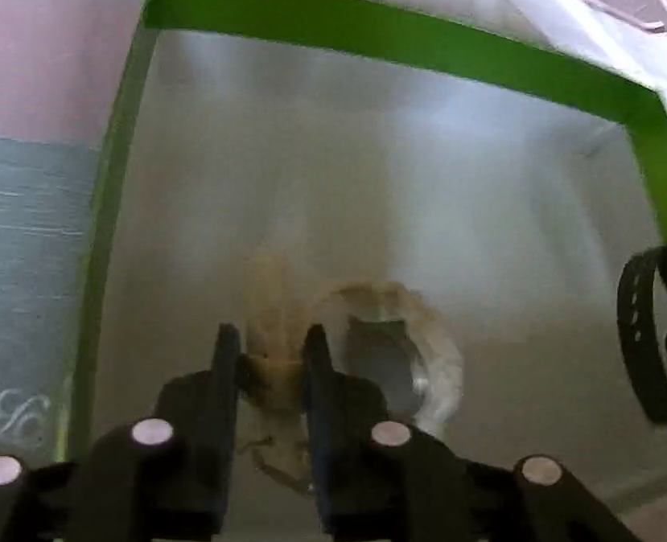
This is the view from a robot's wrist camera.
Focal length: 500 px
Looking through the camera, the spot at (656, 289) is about 6.3 in away.
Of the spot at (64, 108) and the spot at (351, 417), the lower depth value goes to the spot at (351, 417).
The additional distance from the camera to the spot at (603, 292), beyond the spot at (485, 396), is 1.7 in.
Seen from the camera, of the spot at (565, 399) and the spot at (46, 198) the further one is the spot at (565, 399).
